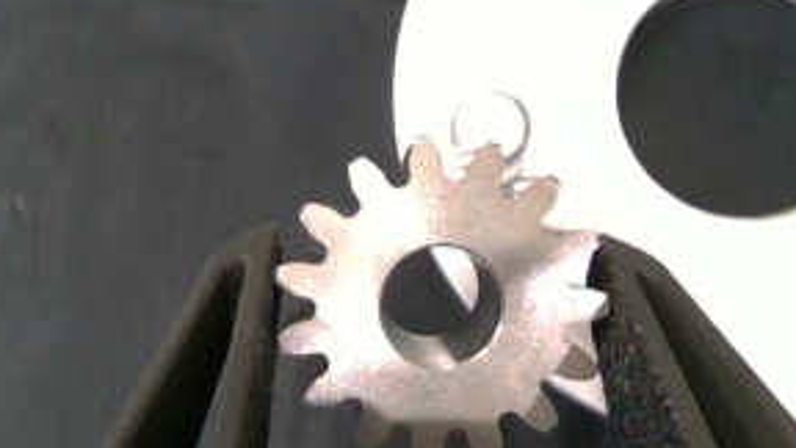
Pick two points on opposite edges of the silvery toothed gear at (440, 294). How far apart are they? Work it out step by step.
True size: about 3.6 cm
Endpoints: (434, 147), (447, 440)
Size in the image = sqrt((447 - 434)^2 + (440 - 147)^2) = 293 px
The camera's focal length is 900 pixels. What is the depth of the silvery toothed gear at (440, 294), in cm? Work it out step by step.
Distance = focal length * true size / size in the image = 900 * 3.6 / 293 = 11.1 cm
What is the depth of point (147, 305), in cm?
18.5
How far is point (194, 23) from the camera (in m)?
0.191
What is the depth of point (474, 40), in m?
0.177
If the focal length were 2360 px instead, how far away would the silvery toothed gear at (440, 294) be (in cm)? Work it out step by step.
Distance = focal length * true size / size in the image = 2360 * 3.6 / 293 = 29.0 cm
